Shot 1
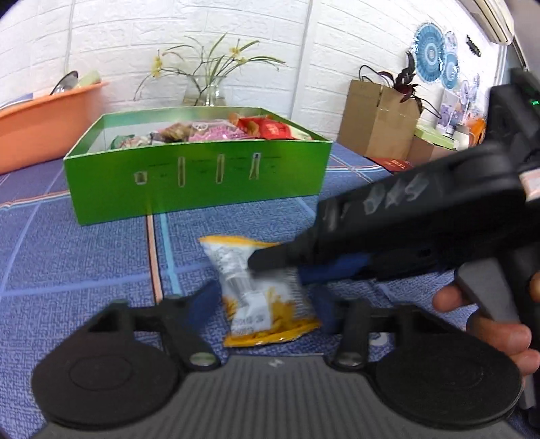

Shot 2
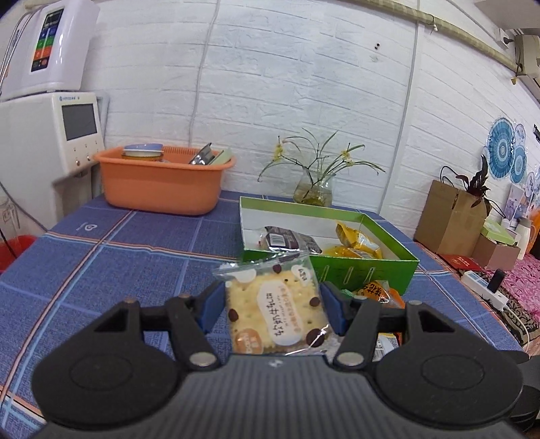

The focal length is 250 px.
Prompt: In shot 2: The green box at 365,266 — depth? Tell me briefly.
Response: The green box at 365,266 sits about 33.8 cm away.

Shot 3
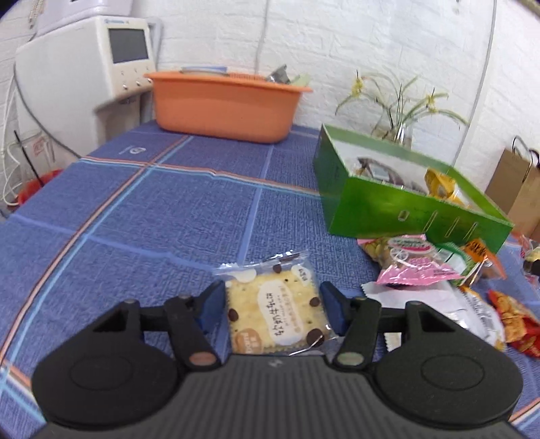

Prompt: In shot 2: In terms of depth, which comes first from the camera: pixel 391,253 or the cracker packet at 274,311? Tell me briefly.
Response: the cracker packet at 274,311

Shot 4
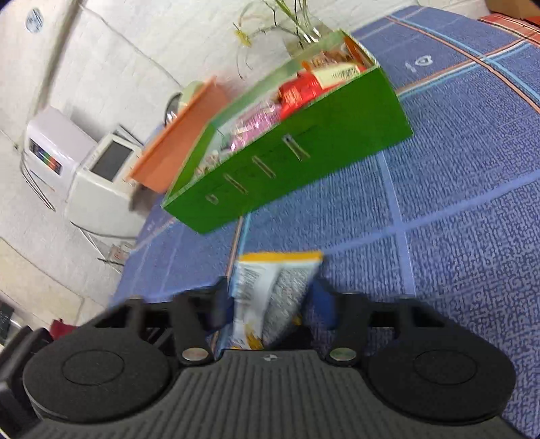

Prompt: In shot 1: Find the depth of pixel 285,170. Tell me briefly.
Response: It's 26.6 cm away.

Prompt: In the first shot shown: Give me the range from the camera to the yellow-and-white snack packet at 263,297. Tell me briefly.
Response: Roughly 13.9 cm.

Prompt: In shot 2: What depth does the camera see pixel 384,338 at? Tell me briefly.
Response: 25.1 cm or so.

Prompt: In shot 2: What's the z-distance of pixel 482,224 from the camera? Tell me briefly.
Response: Roughly 77.9 cm from the viewpoint.

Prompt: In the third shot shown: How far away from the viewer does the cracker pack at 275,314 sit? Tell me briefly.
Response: Maybe 13.6 cm.

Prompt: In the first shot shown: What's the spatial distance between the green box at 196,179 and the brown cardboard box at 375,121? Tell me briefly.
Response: That's roughly 68.0 cm.

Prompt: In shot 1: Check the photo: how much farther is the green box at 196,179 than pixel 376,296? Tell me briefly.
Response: I'd say 4.1 cm.

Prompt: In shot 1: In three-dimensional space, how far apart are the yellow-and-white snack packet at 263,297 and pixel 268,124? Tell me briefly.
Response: Just about 18.2 cm.

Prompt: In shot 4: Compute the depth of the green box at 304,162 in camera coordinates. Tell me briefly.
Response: 21.6 cm.

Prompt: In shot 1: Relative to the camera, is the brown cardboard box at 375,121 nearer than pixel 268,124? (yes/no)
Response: No.

